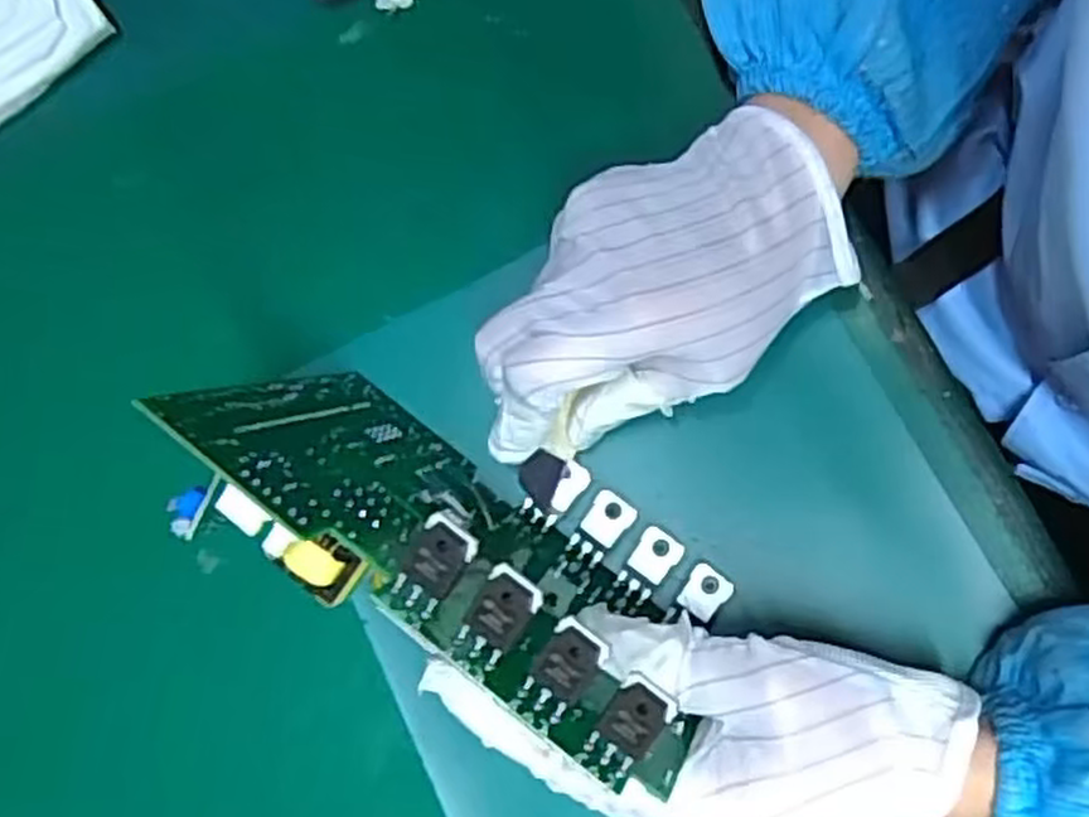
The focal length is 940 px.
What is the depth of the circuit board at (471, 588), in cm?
31.0
